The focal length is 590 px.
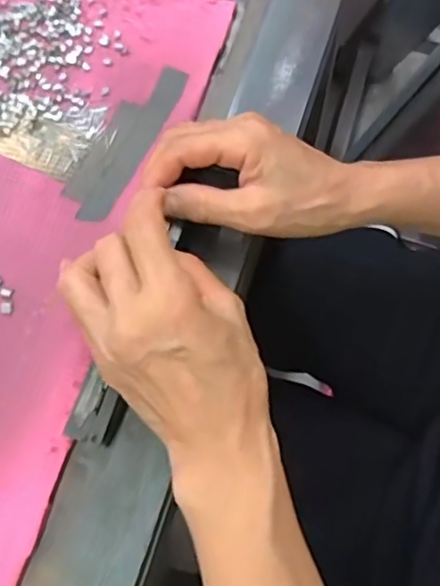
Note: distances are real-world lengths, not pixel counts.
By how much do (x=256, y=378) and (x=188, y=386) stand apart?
3.4 cm

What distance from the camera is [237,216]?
12.76 inches

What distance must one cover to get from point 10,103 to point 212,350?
9.59 inches

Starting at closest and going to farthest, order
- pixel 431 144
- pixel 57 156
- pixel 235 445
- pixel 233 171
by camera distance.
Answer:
pixel 235 445
pixel 233 171
pixel 57 156
pixel 431 144

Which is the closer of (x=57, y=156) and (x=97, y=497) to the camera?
(x=97, y=497)

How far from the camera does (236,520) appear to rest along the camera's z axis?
0.913 ft

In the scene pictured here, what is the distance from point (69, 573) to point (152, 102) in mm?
288

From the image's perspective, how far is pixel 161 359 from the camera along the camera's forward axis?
26.9 centimetres

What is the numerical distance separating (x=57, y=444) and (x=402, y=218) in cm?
23.8

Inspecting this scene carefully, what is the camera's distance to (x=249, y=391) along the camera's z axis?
28.3 cm

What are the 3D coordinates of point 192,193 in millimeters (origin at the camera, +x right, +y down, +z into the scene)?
(-16, -57, 330)

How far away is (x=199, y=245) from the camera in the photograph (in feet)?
1.254

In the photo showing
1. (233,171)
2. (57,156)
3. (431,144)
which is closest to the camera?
(233,171)

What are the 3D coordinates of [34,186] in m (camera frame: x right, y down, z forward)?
(-0.122, -0.070, 0.383)

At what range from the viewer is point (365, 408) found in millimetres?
544

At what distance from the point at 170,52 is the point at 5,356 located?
229 mm

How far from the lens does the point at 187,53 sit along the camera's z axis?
397mm

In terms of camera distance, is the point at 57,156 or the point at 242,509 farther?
the point at 57,156

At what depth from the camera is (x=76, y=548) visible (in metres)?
0.341

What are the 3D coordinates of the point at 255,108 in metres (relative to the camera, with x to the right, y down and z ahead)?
(0.025, -0.128, 0.398)

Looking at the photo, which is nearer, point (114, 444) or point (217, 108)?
point (114, 444)

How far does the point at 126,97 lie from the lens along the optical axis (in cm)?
39.5

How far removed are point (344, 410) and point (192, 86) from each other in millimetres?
318
